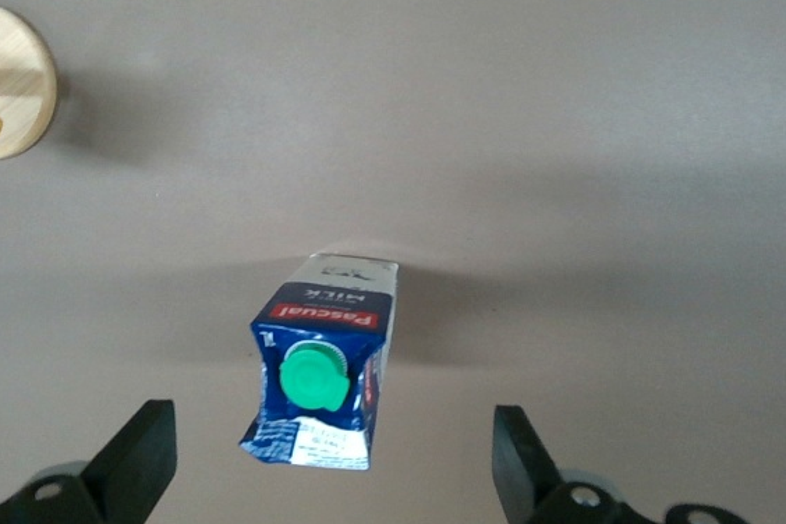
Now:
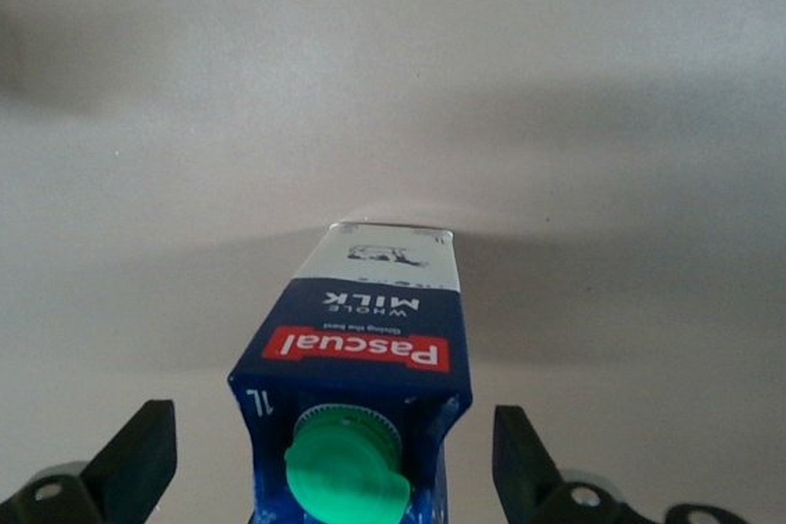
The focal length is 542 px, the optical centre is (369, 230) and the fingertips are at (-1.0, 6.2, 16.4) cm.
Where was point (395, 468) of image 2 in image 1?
[342, 374]
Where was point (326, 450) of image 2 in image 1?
[303, 364]
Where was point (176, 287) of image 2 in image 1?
[189, 295]
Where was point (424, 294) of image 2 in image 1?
[368, 294]
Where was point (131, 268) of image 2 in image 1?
[155, 280]
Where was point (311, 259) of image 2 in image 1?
[297, 273]
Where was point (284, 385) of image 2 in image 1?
[282, 330]
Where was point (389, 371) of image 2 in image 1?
[341, 325]
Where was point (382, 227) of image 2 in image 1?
[347, 258]
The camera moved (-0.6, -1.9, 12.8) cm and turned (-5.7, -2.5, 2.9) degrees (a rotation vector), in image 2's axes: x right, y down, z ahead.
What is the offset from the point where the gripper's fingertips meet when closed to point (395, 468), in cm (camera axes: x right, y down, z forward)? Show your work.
Same point in image 1: (342, 374)
Lens distortion: small
With the camera's turn undone = (342, 374) rotated by (5.7, 2.5, -2.9) degrees = (372, 318)
Disparity in y = 318 − 468 = -150 px
Pixels from centre = 318 − 230 = 88 px
Depth = (focal length × move down − pixels from centre × move ahead) ÷ disparity = (542 × (-1.9) − 88 × 12.8) ÷ (-150) = (-1029.8 − 1126.4) ÷ (-150) = -2156.2 ÷ (-150) = 14.4 cm
Right of the camera = (x − centre x) × depth ÷ focal length = (395 − 369) × 14.4 ÷ 542 = 0.7 cm
Down from the camera = (y − centre y) × depth ÷ focal length = (468 − 230) × 14.4 ÷ 542 = 6.3 cm
From the fingertips = (right, down, depth) − fingertips = (0.7, 6.3, 14.4) − (-1.0, 6.2, 16.4) = (1.7, 0.1, -2.0) cm
Between the fingers? yes
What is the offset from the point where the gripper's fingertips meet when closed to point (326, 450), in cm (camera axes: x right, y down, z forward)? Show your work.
Same point in image 1: (303, 364)
Lens distortion: small
With the camera's turn undone = (303, 364) rotated by (5.7, 2.5, -2.9) degrees = (333, 310)
Disparity in y = 310 − 450 = -140 px
Pixels from centre = 310 − 230 = 80 px
Depth = (focal length × move down − pixels from centre × move ahead) ÷ disparity = (542 × (-1.9) − 80 × 12.8) ÷ (-140) = (-1029.8 − 1024) ÷ (-140) = -2053.8 ÷ (-140) = 14.7 cm
Right of the camera = (x − centre x) × depth ÷ focal length = (326 − 369) × 14.7 ÷ 542 = -1.2 cm
Down from the camera = (y − centre y) × depth ÷ focal length = (450 − 230) × 14.7 ÷ 542 = 6.0 cm
From the fingertips = (right, down, depth) − fingertips = (-1.2, 6.0, 14.7) − (-1.0, 6.2, 16.4) = (-0.2, -0.2, -1.7) cm
Between the fingers? yes
